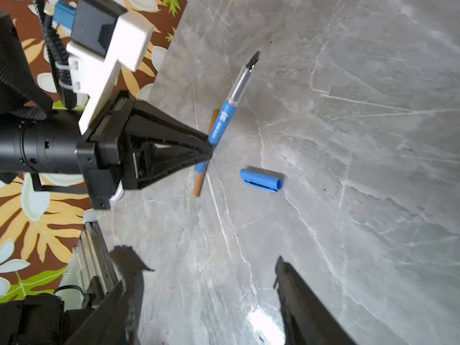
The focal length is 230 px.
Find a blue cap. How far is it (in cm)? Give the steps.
Location: (263, 180)
Endpoints: (240, 176), (282, 186)
Size in the image = √((282 − 240)² + (186 − 176)²) = 43 px
Actual size ≈ 5.4 cm
Depth = focal length × actual size ÷ size in the image = 230 × 5.4 ÷ 43 = 28.9 cm
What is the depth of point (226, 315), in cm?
26.1
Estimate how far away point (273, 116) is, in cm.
30.0
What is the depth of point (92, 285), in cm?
50.8
